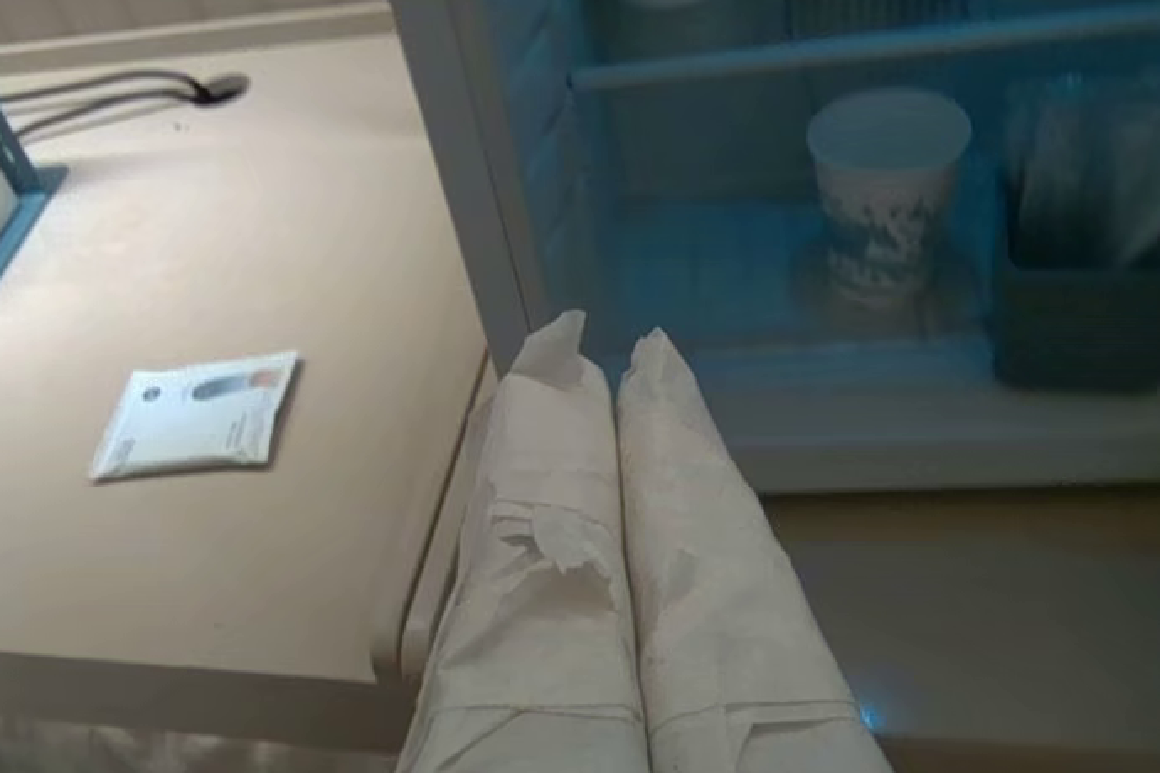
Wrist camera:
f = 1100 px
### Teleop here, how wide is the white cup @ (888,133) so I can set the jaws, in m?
0.06 metres

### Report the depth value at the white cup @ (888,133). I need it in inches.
21 inches

